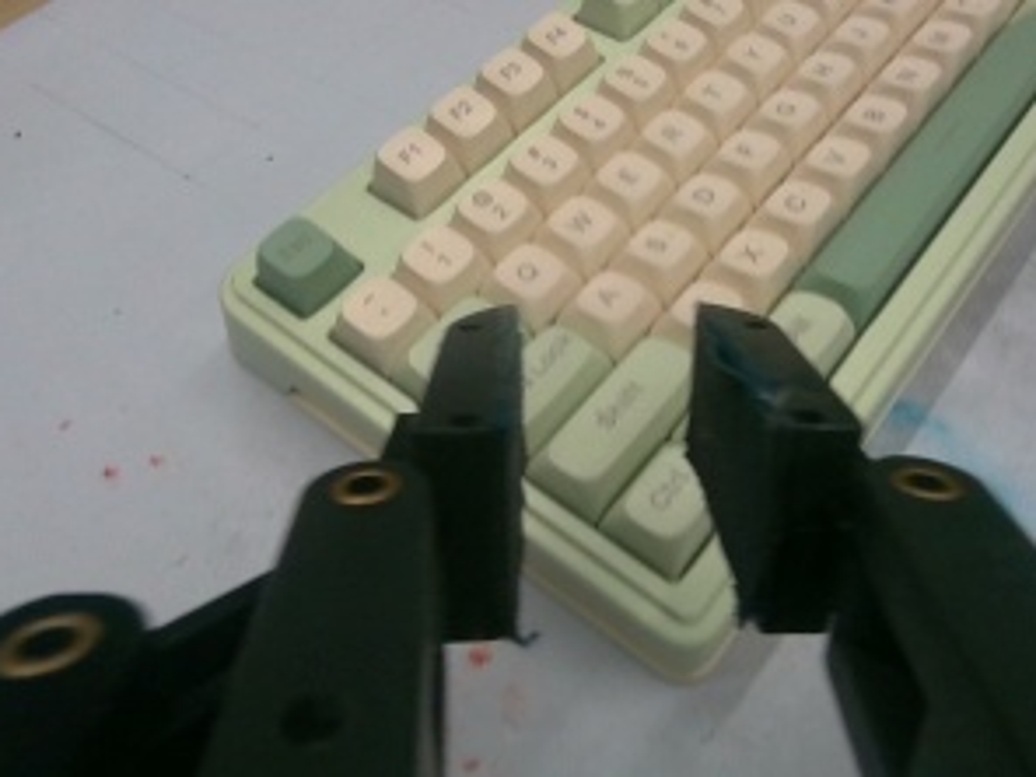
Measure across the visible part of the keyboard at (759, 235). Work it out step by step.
Actual size ≈ 13.1 cm
Edge pixels: (497, 56), (924, 348)
Size in pixels = √((924 - 497)² + (348 - 56)²) = 517 px
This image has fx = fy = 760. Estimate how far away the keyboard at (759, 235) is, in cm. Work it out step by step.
Depth = focal length × actual size / size in pixels = 760 × 13.1 / 517 = 19.3 cm
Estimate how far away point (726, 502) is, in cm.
9.7
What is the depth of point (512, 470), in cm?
8.6
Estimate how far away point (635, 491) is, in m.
0.14
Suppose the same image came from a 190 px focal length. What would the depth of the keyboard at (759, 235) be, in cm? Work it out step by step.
Depth = focal length × actual size / size in pixels = 190 × 13.1 / 517 = 4.8 cm
